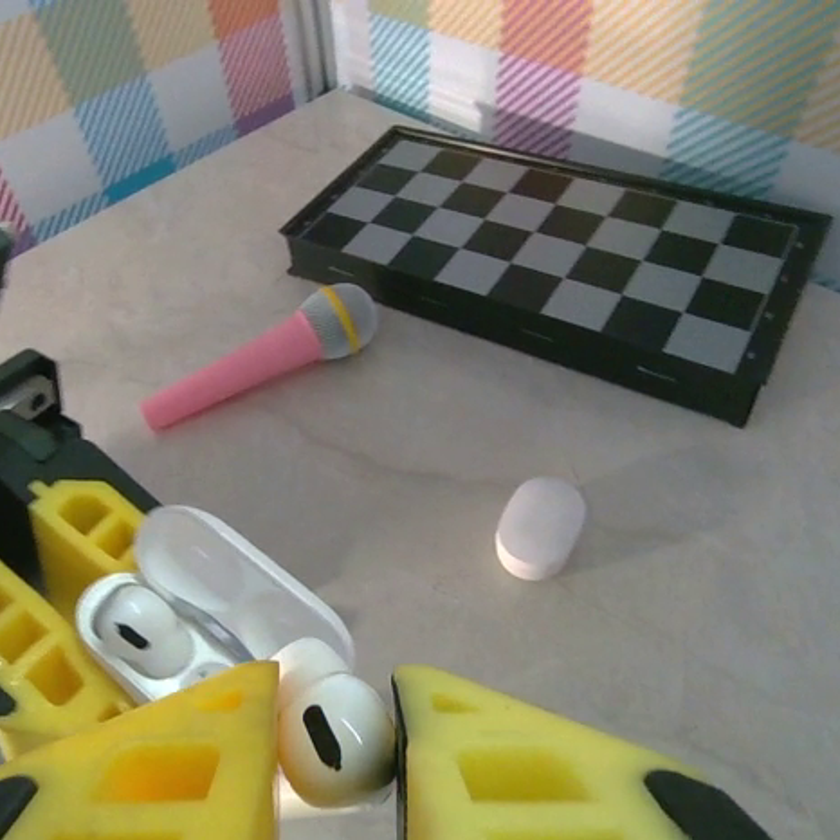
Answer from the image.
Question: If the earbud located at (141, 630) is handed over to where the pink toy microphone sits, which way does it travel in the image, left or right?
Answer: right

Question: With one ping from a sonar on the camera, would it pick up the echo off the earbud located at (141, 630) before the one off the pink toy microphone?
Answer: yes

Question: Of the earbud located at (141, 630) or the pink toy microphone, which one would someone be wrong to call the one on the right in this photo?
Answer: the earbud

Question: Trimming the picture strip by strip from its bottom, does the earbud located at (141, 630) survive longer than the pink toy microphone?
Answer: no

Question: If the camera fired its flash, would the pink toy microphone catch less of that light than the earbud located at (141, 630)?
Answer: yes

